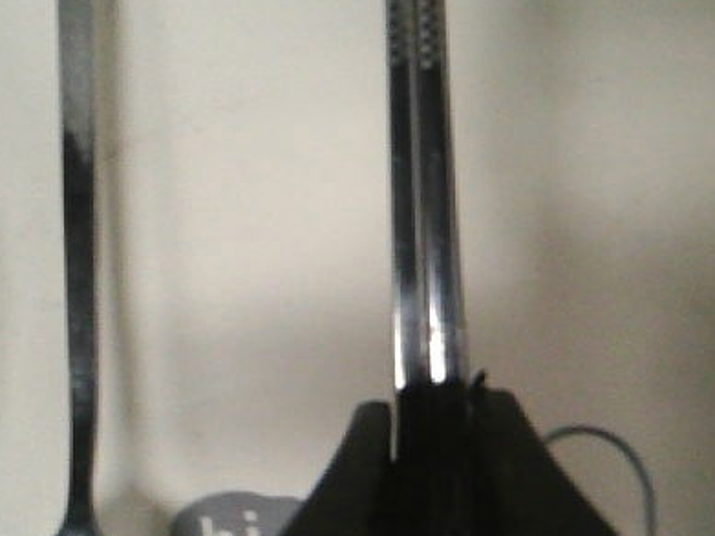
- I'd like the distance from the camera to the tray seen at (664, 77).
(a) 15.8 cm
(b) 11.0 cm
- (a) 15.8 cm
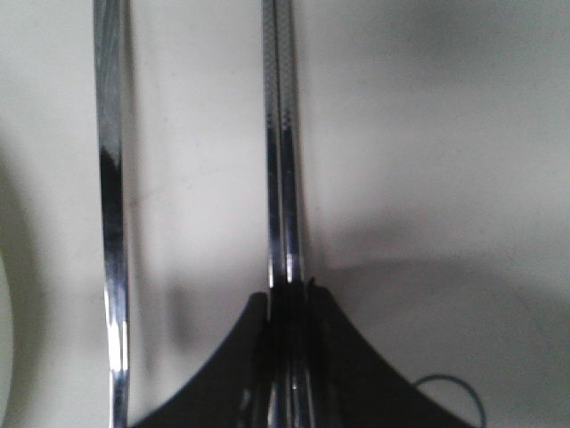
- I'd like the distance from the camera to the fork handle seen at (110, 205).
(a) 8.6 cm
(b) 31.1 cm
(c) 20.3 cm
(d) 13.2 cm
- (d) 13.2 cm
